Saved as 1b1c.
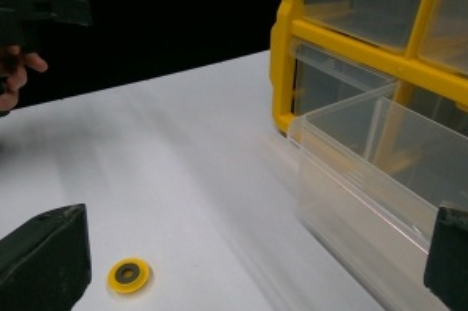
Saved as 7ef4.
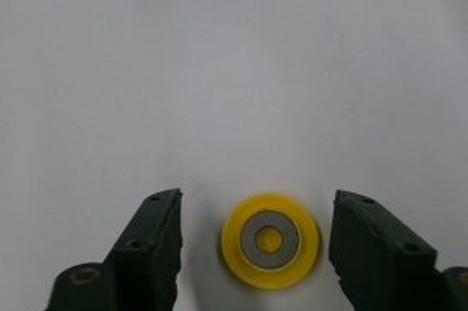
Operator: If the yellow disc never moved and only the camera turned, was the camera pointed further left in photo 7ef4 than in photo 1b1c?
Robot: Yes.
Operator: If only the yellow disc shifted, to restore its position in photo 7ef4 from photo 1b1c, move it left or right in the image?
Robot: Right.
